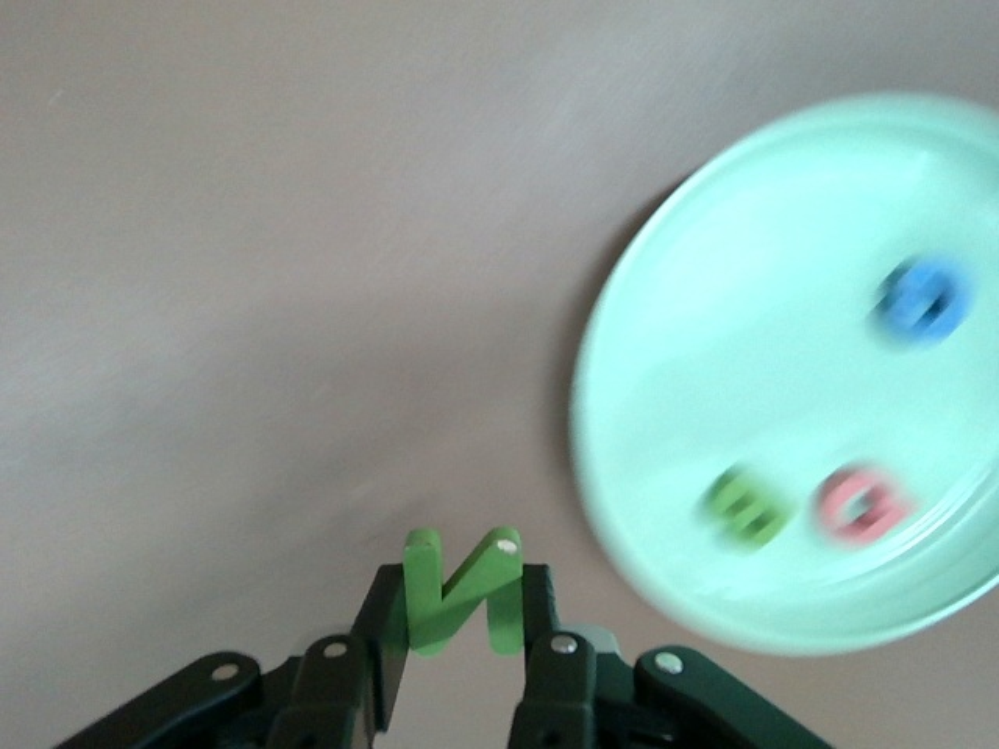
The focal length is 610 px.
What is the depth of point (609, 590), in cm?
25.0
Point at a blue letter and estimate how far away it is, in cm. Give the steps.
Position in the image: (920, 300)
Edge pixels: (924, 256), (924, 340)
Span in the image = 340 − 256 = 84 px
True span ≈ 3.2 cm
Depth = focal length × true span / span in the image = 610 × 3.2 / 84 = 23.2 cm
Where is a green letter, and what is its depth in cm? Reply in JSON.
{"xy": [745, 506], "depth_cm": 23.6}
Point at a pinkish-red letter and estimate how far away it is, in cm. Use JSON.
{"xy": [862, 504], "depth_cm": 24.0}
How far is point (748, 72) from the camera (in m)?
0.213
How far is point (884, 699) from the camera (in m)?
0.269
